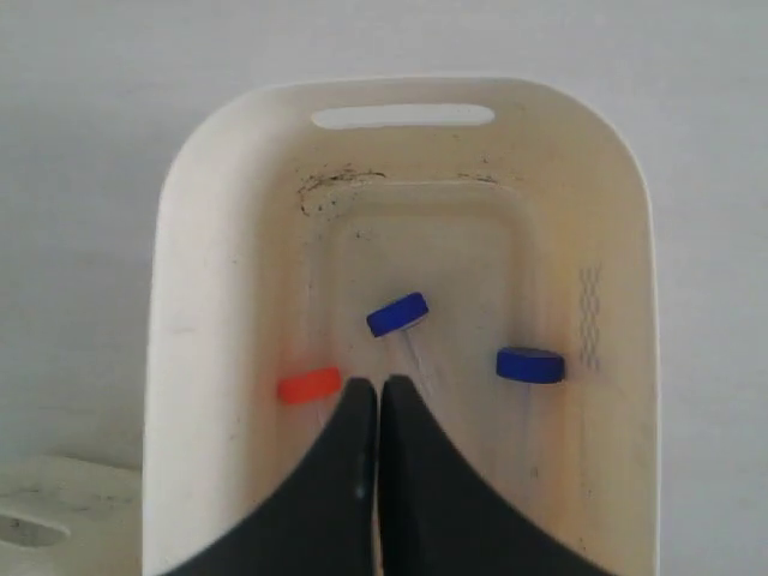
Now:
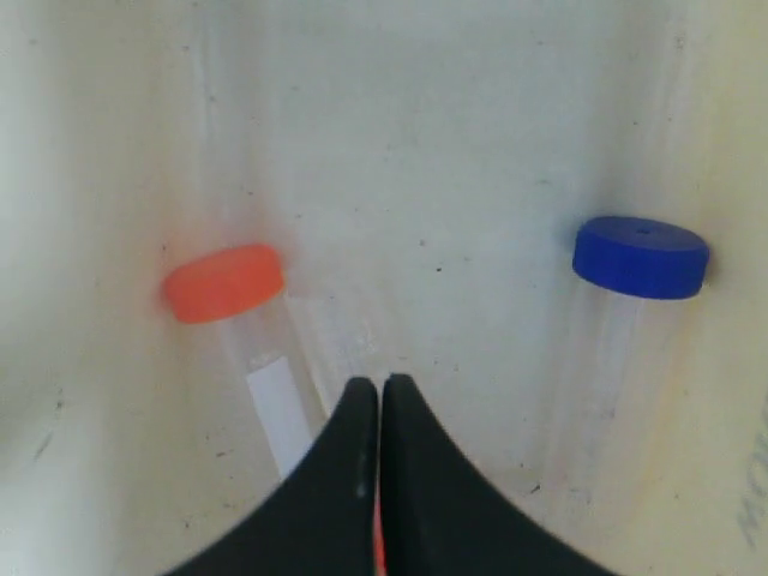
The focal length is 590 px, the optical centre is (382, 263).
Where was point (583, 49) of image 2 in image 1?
[492, 263]
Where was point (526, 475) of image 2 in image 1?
hidden
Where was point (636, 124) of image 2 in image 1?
[522, 298]
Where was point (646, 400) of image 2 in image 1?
[549, 456]
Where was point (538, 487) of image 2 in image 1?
hidden
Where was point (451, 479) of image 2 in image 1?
on the gripper
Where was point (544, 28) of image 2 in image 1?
[472, 253]
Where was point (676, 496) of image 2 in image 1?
[567, 511]
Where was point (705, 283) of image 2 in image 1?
[562, 377]
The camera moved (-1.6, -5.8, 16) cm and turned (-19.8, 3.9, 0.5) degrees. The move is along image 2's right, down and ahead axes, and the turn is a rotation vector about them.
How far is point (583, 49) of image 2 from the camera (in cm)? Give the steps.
Match in image 1: (492, 263)
Lens distortion: small
Corrected for the turn = (492, 263) rotated by (19.8, -3.9, -0.5) degrees = (455, 51)
Parallax in x = 455 - 583 = -128 px
Pixels from centre = 455 - 382 = 73 px
Depth = (focal length * move right - pixels from centre * move ahead) / parallax = (590 * (-1.6) - 73 * 16) / (-128) = (-944 - 1168) / (-128) = -2112 / (-128) = 16.5 cm
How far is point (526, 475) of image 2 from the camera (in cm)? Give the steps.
Match in image 1: hidden, so can't triangulate
Depth ~ 21.1 cm
